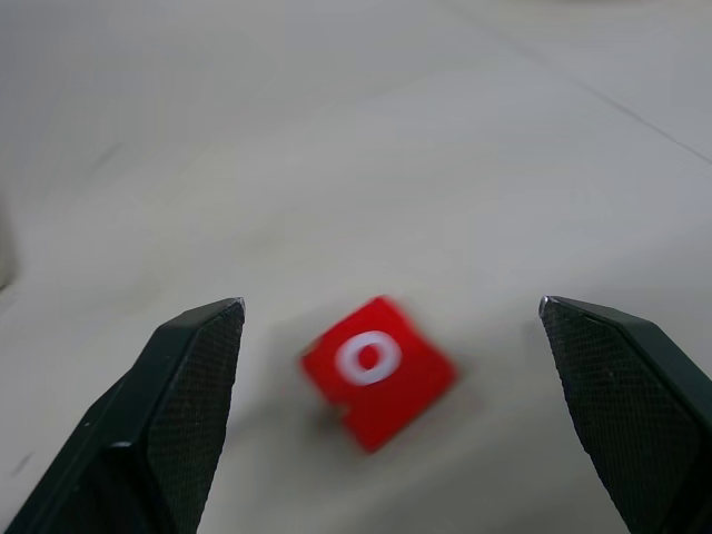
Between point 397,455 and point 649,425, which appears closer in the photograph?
point 649,425

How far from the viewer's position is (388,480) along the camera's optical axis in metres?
0.096

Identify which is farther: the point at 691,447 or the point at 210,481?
the point at 210,481

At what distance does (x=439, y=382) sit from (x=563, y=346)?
0.095 ft

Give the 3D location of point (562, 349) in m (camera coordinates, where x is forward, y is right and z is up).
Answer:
(0.095, 0.046, -0.018)

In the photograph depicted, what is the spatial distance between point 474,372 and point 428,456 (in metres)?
0.024

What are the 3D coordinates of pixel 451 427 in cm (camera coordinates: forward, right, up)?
(10.3, 2.4, -3.8)

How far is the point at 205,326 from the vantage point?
77 mm

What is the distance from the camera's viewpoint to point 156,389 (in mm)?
62

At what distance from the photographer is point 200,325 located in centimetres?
7.6

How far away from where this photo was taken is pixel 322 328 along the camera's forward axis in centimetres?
11.6

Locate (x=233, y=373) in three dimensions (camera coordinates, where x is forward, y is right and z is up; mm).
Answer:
(94, -25, -23)

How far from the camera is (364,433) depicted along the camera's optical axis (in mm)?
98

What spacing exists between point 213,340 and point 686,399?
7.4 cm

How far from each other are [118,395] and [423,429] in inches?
2.67

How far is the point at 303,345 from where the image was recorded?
4.47 inches

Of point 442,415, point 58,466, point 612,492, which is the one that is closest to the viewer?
point 58,466

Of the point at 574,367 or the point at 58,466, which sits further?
the point at 574,367

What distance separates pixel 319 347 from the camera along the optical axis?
109 millimetres

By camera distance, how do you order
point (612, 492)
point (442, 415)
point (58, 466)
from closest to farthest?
point (58, 466) → point (612, 492) → point (442, 415)

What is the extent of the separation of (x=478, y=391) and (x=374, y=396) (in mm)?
26

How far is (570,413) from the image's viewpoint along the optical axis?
0.306 feet

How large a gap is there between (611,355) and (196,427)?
0.230 feet
